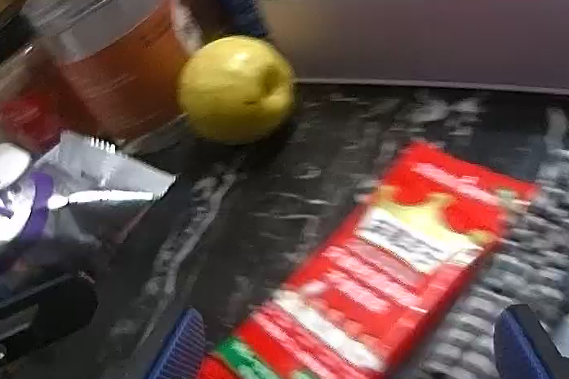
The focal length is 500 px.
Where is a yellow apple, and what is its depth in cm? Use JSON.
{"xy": [238, 90], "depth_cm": 22.3}
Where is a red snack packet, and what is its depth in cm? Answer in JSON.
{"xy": [367, 288], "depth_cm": 17.3}
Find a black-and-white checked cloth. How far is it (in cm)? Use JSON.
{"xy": [531, 271], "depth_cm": 14.6}
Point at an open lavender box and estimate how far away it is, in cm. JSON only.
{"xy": [490, 27], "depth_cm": 20.8}
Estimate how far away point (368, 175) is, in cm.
22.2
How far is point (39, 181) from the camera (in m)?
0.134
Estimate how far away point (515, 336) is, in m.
0.103
